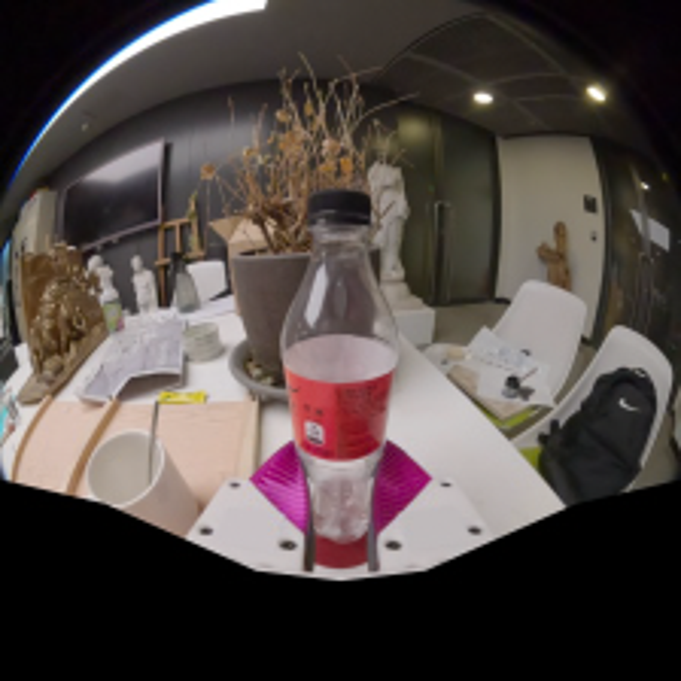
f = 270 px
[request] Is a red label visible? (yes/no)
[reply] Yes
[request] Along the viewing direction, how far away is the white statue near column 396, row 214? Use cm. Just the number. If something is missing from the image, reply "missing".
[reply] 191.1
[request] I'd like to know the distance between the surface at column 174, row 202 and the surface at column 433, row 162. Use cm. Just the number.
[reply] 270.9
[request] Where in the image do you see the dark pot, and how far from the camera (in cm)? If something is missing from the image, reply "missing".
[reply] column 269, row 305, 31.4 cm
